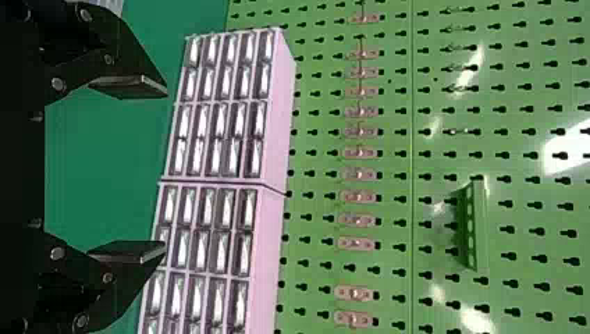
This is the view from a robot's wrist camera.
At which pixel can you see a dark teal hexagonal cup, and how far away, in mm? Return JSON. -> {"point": null, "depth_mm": null}
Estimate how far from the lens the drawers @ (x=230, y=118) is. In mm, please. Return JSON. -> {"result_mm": 598}
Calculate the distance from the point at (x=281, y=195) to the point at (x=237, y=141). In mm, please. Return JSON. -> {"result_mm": 168}
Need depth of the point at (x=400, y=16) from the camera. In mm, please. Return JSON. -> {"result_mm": 734}
